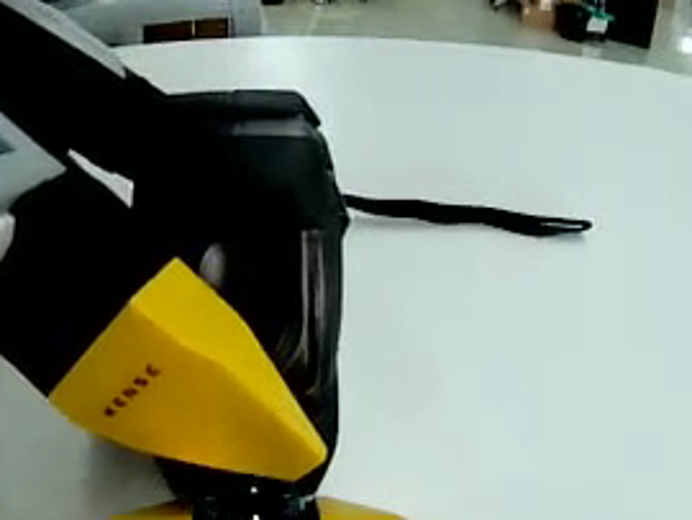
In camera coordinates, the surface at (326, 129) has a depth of 309 mm.
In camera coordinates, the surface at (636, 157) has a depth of 334 mm.
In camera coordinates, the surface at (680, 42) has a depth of 4409 mm.
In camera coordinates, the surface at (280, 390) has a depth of 95 mm.
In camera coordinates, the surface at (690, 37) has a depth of 4385 mm.
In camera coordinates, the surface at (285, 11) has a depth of 3865 mm.
